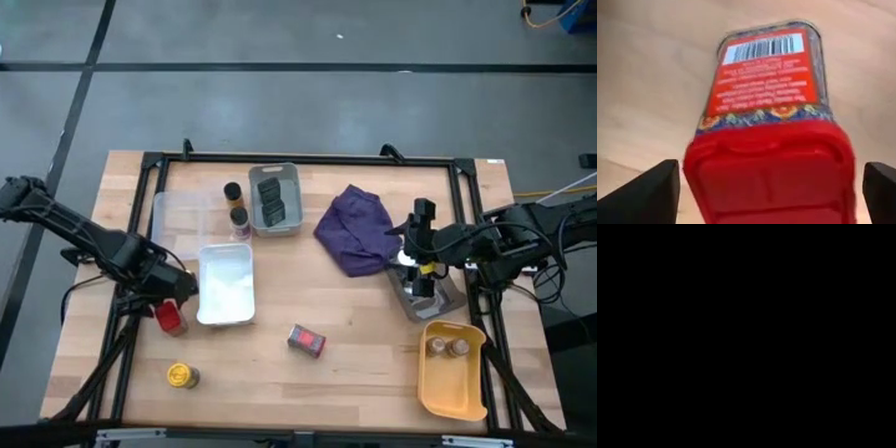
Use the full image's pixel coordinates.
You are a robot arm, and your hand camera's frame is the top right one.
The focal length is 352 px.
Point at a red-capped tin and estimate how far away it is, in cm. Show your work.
Position in the image: (770, 148)
Opposite edges: (684, 155), (850, 144)
Size in the image = sqrt((850 - 684)^2 + (155 - 144)^2) = 166 px
Physical size: about 4.2 cm
Depth = focal length * physical size / size in the image = 352 * 4.2 / 166 = 8.9 cm
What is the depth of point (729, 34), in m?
0.16
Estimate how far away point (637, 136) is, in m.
0.21
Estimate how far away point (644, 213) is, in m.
0.08
